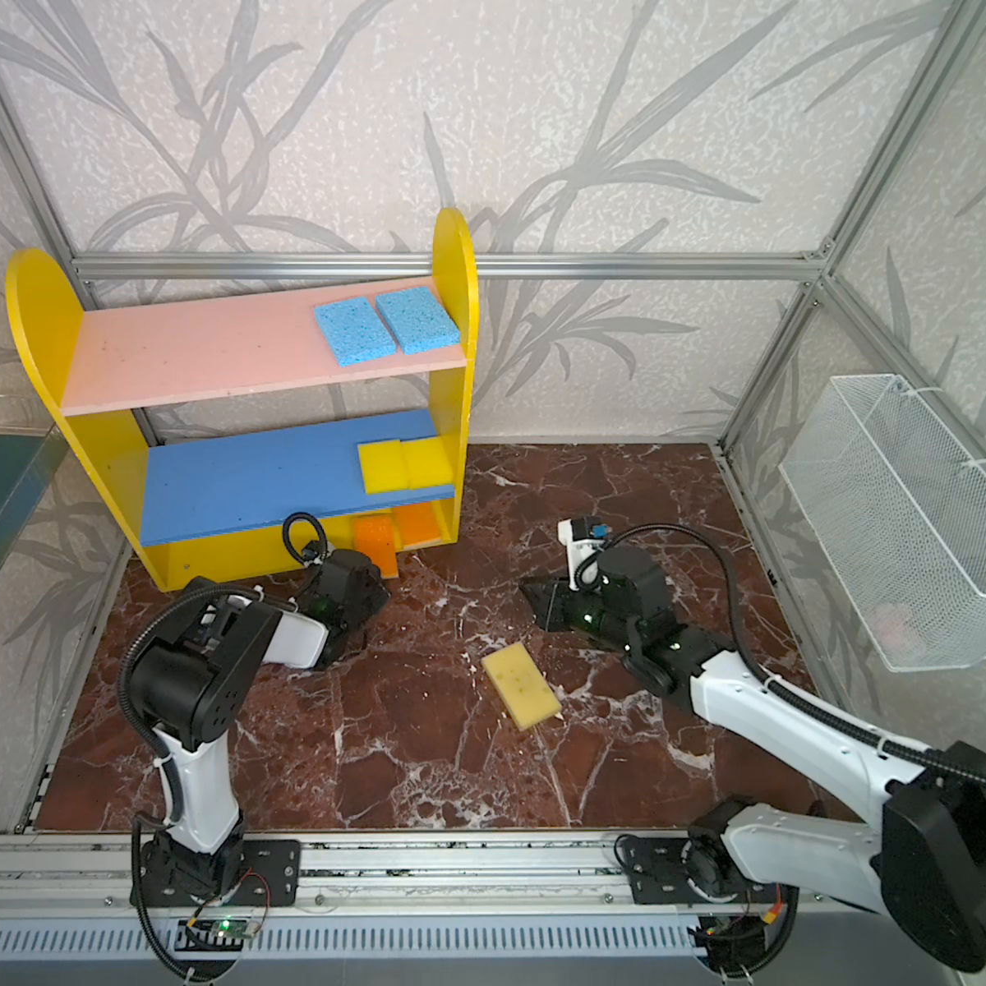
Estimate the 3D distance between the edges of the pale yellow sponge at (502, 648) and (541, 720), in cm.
11.6
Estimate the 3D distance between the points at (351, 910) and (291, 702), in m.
0.277
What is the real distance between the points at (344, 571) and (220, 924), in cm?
44.1
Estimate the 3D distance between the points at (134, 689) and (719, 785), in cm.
76.4
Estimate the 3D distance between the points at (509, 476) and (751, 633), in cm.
49.0
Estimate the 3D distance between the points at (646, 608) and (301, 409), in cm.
81.0
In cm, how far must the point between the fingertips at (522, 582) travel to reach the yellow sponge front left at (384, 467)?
28.7
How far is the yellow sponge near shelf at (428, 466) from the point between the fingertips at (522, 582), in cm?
24.8
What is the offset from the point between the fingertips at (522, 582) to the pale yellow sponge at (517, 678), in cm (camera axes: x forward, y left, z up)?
5.4, -0.2, -15.0
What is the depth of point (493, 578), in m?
1.037
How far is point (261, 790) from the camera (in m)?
0.819
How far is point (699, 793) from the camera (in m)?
0.820
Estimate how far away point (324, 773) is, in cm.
83.1
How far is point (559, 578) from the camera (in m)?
0.768
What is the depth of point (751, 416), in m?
1.199
